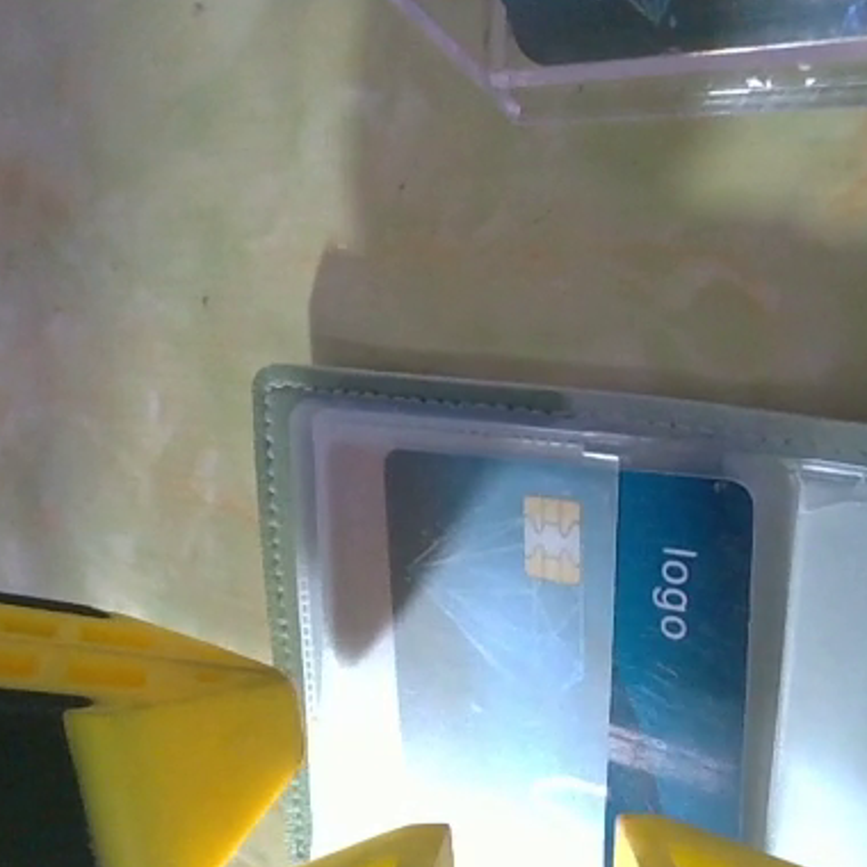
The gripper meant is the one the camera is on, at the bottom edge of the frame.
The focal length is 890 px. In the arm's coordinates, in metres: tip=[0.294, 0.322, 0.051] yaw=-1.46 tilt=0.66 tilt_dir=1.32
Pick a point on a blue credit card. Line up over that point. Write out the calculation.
Blue credit card: pixel (683, 628)
Going straight down, the gripper lands at: (657, 758)
Gap right in the image ≈ 0.003 m
Gap up in the image ≈ 0.019 m
Image right, in the arm's axes = (cos(yaw), sin(yaw)) = (cos(-1.46), sin(-1.46)) = (0.111, -0.994)
Image up, in the arm's axes = (-sin(yaw), cos(yaw)) = (0.994, 0.111)
Move = gap right × image right + gap up × image up = 0.003 × (0.111, -0.994) + 0.019 × (0.994, 0.111) = (0.019, -0.001) m
Goal = tip + move = (0.294, 0.322) + (0.019, -0.001) = (0.313, 0.321) m
Length of the move = √(0.019² + (-0.001)²) = 0.019 m
Lined up already (within 0.02 m)? 0.019 < 0.02, so yes
